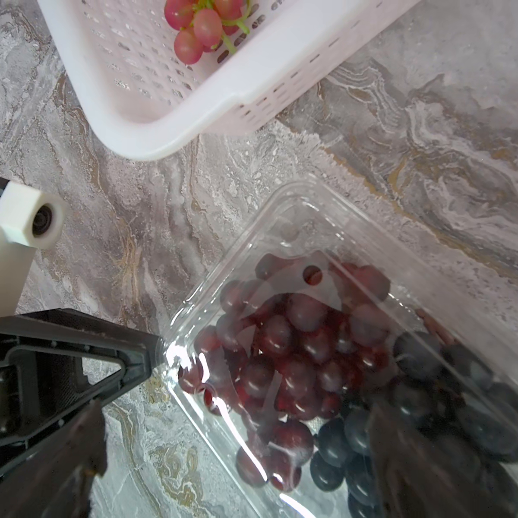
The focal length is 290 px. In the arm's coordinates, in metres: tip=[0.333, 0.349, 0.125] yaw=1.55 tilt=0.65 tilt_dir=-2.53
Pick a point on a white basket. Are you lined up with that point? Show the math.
White basket: pixel (115, 76)
Where the gripper would land if it went straight down: (277, 369)
Error right in the image: about -0.068 m
Error up in the image: about 0.131 m
Image right, in the arm's axes = (cos(yaw), sin(yaw)) = (cos(1.55), sin(1.55)) = (0.021, 1.000)
Image up, in the arm's axes = (-sin(yaw), cos(yaw)) = (-1.000, 0.021)
Move = error right * image right + error up * image up = -0.068 * (0.021, 1.000) + 0.131 * (-1.000, 0.021) = (-0.132, -0.065) m
Goal = tip + move = (0.333, 0.349) + (-0.132, -0.065) = (0.201, 0.284) m
Distance to move = sqrt((-0.132)^2 + (-0.065)^2) = 0.147 m
Lined up (within 0.02 m)? 0.147 >= 0.02, so no
